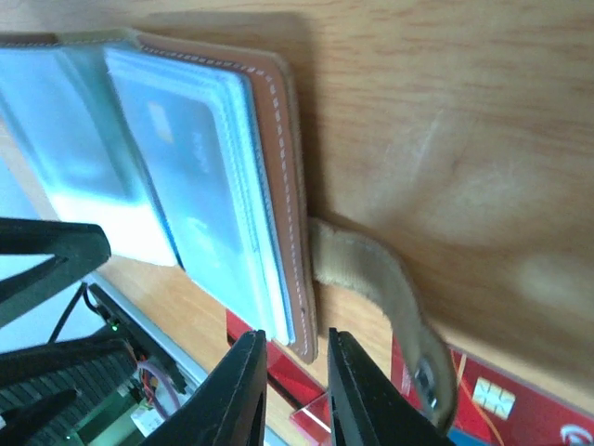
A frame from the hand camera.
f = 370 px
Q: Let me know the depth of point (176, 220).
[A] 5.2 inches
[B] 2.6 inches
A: [A]
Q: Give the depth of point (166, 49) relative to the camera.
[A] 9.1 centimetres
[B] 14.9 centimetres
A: [A]
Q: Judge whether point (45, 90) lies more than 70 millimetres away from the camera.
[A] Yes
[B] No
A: [A]
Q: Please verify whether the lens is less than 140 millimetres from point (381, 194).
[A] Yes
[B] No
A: [A]
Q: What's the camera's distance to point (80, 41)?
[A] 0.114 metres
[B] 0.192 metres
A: [A]
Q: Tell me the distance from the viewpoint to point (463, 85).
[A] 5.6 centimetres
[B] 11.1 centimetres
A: [A]
